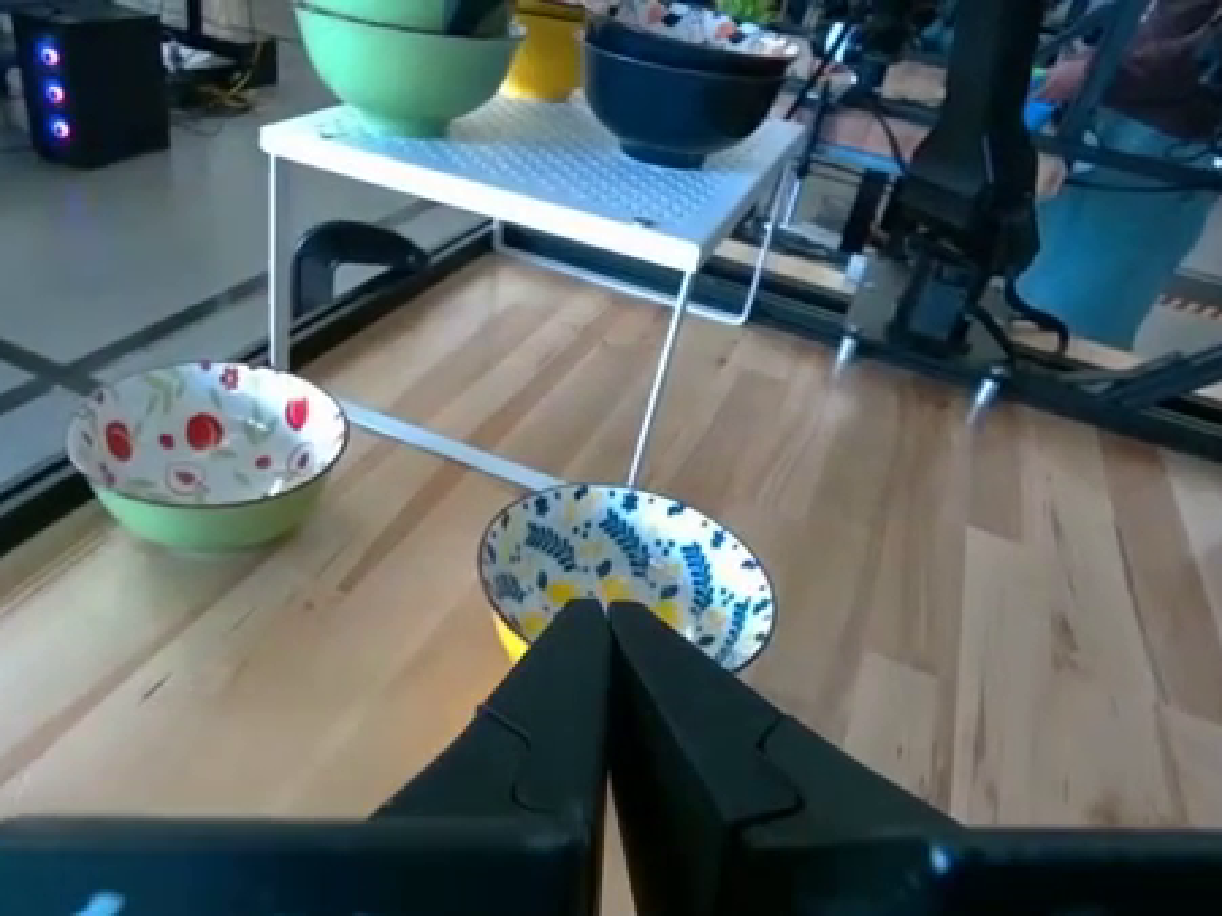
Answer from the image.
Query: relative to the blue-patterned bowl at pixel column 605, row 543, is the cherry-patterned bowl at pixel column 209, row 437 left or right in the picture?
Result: left
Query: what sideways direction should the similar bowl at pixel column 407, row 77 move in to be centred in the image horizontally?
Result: right
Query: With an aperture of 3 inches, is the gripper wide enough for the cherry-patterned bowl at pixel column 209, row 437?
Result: no
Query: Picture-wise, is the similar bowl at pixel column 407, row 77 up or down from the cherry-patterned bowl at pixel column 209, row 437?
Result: up
